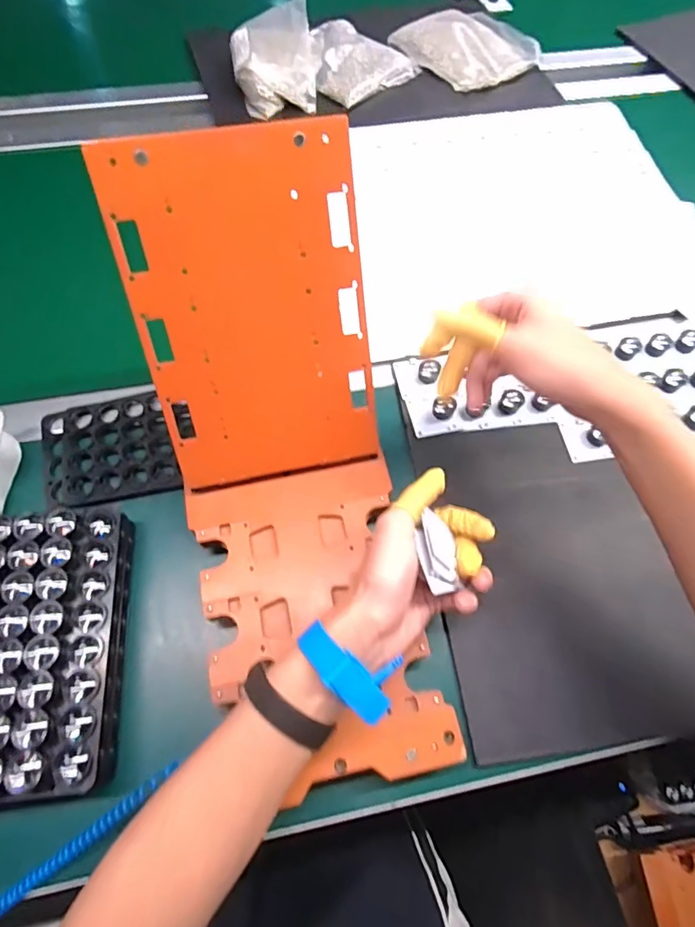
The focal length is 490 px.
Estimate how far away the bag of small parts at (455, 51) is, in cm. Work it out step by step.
Opposite edges: (388, 39), (540, 57)
Actual size ≈ 22.5 cm
Apparent size = √((540 − 388)² + (57 − 39)²) = 153 px
Distance = focal length × actual size / apparent size = 490 × 22.5 / 153 = 72.1 cm
